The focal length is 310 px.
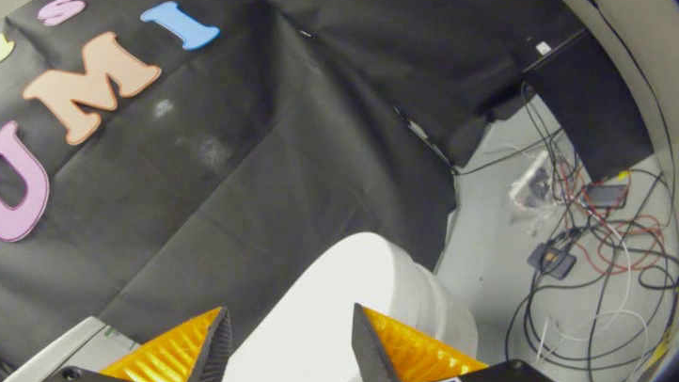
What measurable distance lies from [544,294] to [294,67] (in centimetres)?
102.3

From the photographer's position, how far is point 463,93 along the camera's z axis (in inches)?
41.61

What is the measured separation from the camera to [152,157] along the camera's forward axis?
0.697 meters

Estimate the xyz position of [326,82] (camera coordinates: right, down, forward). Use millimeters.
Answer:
(-32, -403, 943)

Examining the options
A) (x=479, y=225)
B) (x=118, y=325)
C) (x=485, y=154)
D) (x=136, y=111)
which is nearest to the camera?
(x=118, y=325)

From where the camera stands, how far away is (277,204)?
83.7cm

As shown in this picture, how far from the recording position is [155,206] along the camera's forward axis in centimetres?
68.0

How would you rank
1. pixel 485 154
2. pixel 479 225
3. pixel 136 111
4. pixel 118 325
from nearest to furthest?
1. pixel 118 325
2. pixel 136 111
3. pixel 479 225
4. pixel 485 154

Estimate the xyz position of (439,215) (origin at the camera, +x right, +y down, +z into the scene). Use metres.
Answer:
(0.351, 0.097, 1.034)

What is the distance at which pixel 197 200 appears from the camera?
0.737m

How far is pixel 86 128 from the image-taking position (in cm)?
60.1

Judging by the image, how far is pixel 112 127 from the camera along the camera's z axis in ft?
2.126

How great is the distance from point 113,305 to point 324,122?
2.839 ft

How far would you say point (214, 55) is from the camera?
2.744ft

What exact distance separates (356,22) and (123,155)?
2.895ft

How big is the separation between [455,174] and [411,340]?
116.6 cm

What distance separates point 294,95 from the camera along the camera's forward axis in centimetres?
95.0

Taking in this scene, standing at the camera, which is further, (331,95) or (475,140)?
(475,140)

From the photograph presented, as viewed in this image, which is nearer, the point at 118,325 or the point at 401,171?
the point at 118,325

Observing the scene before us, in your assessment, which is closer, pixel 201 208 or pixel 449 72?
pixel 201 208

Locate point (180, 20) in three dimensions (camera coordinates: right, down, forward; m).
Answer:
(-0.513, -0.677, 0.790)

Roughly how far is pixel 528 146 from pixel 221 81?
3.300 feet

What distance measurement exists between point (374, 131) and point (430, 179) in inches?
10.91
